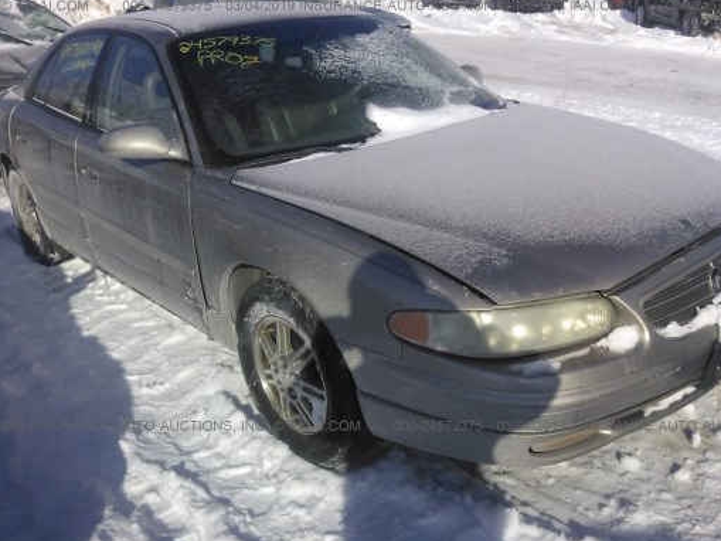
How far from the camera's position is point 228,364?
3659 millimetres

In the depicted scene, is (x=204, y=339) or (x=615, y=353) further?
(x=204, y=339)

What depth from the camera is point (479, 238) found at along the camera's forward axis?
241 cm

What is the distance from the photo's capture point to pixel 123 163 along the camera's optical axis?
3484mm

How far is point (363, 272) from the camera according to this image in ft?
7.95

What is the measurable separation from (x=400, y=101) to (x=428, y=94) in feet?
0.77

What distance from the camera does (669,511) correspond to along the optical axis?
2552 millimetres

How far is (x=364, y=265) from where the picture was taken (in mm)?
2423

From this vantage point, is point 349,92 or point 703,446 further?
point 349,92

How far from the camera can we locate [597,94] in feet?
30.2

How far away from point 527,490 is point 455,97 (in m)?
2.04

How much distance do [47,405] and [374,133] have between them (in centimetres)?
196

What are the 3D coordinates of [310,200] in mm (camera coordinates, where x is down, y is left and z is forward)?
(-259, 182, 2711)

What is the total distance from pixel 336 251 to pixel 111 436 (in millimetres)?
1441

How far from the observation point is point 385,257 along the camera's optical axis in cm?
240

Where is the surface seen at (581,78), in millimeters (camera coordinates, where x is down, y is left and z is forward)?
(-2764, -3183, 10428)

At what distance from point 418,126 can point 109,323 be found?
2.07 m

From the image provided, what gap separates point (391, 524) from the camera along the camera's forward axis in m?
2.59

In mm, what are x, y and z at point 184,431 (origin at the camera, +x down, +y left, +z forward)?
(693, 757, 3215)

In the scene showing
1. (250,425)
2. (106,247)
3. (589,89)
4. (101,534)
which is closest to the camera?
(101,534)

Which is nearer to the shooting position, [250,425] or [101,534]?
[101,534]

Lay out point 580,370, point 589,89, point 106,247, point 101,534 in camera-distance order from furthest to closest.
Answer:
1. point 589,89
2. point 106,247
3. point 101,534
4. point 580,370

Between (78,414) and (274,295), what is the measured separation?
4.12 ft
